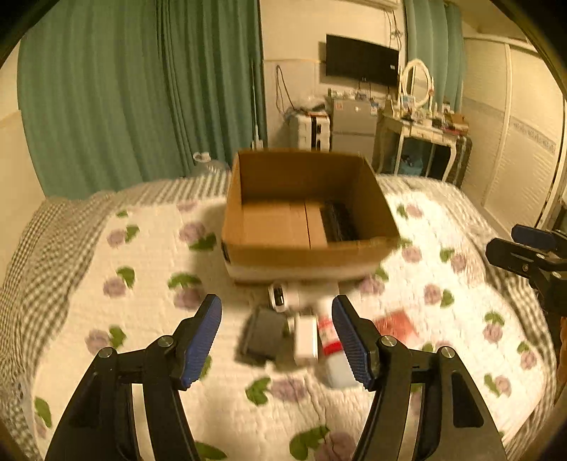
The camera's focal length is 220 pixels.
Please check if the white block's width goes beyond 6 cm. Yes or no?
no

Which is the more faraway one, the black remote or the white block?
the black remote

